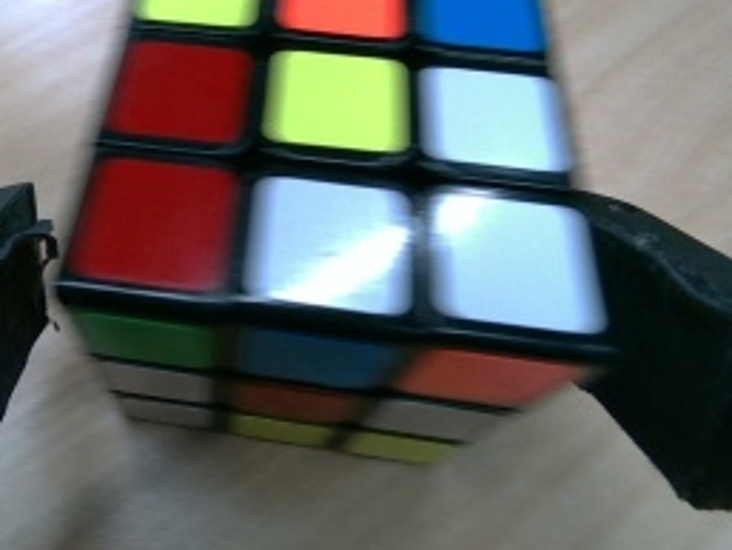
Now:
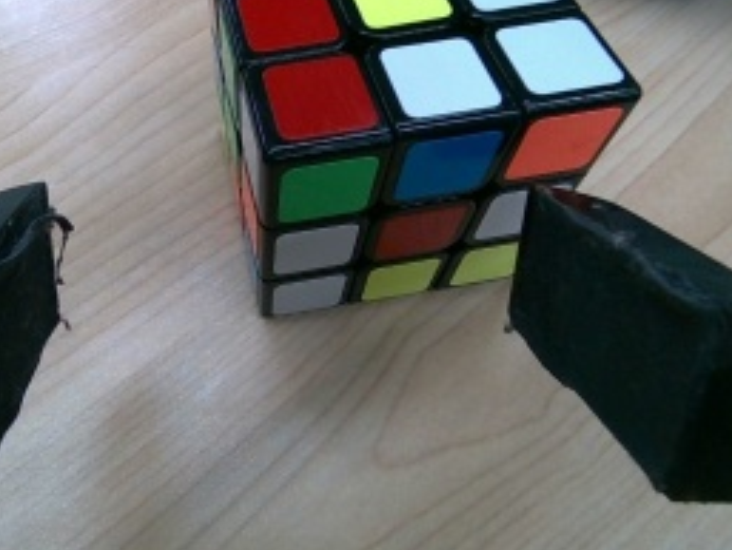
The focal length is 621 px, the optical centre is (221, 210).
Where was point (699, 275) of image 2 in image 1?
on the gripper
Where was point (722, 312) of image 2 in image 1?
on the gripper
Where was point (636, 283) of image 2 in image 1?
on the gripper
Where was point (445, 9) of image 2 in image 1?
moved
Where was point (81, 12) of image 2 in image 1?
[698, 193]
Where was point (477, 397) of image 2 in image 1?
out of view
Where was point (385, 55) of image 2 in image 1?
moved
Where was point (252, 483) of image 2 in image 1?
out of view
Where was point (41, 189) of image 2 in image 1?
on the gripper
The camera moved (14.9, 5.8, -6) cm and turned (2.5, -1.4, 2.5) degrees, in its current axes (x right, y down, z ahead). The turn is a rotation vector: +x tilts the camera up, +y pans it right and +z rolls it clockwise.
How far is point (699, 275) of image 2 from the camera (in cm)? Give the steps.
Same point in image 1: it moves with the camera, so can't triangulate
Depth: about 6.5 cm
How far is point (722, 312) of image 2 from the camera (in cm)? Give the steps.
Same point in image 1: it moves with the camera, so can't triangulate
Depth: about 5.9 cm
